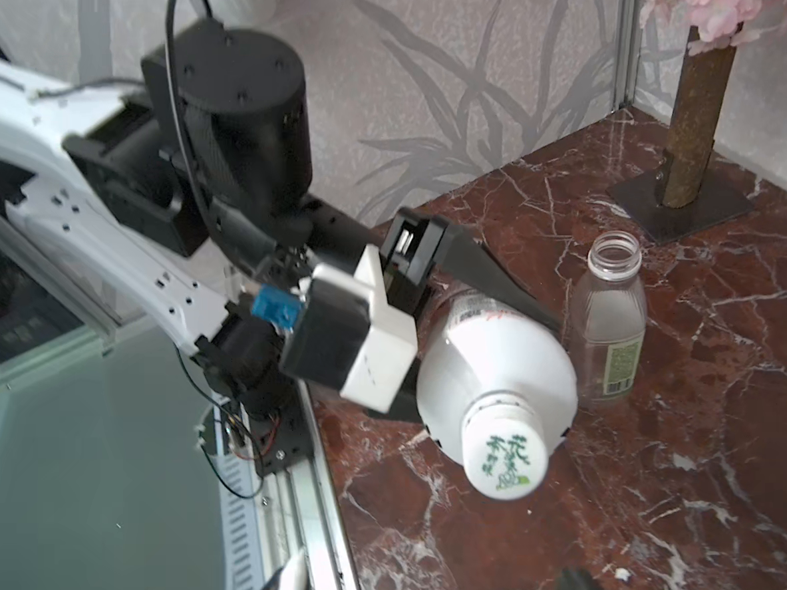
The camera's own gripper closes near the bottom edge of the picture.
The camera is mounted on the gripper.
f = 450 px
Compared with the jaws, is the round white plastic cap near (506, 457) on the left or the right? Right.
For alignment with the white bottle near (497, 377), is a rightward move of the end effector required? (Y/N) Y.
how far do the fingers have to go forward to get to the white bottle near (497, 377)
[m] Around 0.095m.
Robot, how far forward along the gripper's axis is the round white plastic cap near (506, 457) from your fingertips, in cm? Around 5.7cm.
